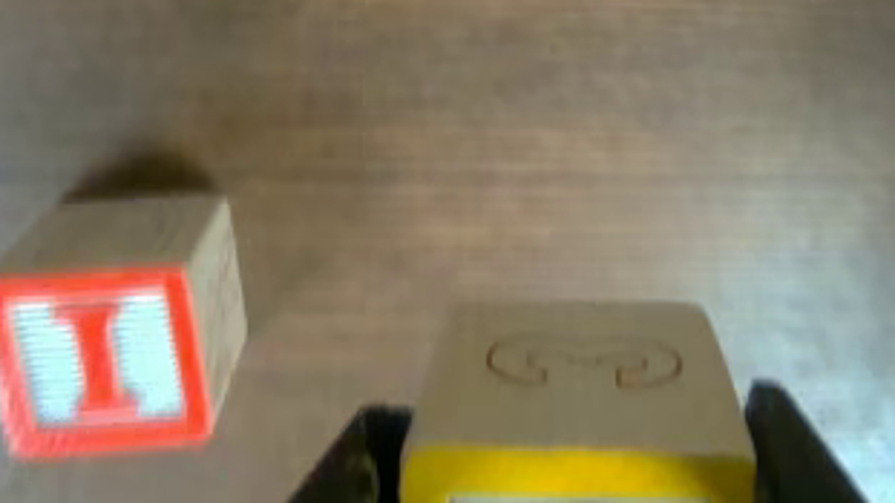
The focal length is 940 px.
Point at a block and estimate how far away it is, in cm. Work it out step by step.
Position in the image: (579, 452)
Edge pixels: (404, 471), (752, 471)
Size in the image = 752 − 404 = 348 px
Physical size ≈ 2.9 cm
Distance = focal length × physical size ÷ size in the image = 940 × 2.9 ÷ 348 = 7.8 cm
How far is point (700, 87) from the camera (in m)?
0.168
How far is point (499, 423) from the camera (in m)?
0.080
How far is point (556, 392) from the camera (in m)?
0.085
